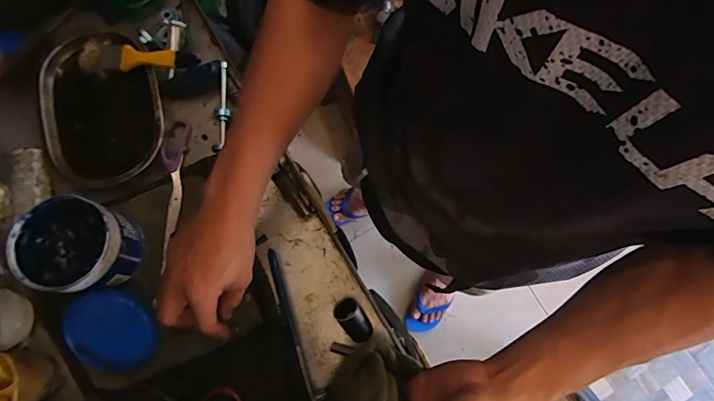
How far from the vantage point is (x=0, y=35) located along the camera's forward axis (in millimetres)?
577

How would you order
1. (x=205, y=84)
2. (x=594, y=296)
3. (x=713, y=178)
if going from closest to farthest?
(x=713, y=178) → (x=594, y=296) → (x=205, y=84)

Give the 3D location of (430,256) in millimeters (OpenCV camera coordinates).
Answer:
(86, 65, 497)

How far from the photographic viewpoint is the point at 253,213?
0.425m

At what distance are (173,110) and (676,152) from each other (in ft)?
1.823

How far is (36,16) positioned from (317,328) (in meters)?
0.571

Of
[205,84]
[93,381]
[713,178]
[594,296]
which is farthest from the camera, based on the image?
[205,84]

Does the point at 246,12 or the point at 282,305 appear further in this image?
the point at 246,12

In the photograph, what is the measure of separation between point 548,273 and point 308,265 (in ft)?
0.905

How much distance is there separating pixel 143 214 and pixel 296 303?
225 mm

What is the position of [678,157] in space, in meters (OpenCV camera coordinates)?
(0.153, -0.021, 0.202)

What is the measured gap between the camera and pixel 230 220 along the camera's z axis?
415 millimetres

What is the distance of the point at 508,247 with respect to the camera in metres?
0.430

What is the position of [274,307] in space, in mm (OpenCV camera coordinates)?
(-99, 129, 512)

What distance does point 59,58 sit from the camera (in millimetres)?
570

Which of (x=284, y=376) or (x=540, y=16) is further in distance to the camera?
(x=284, y=376)

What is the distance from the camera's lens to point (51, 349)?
0.509 m

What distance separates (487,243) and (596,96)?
0.786 feet

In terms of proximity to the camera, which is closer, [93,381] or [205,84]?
[93,381]

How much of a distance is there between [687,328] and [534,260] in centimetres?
13.0

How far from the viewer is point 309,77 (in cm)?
40.1

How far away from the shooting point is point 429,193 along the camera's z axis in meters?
0.436

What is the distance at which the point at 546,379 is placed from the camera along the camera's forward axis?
1.222ft
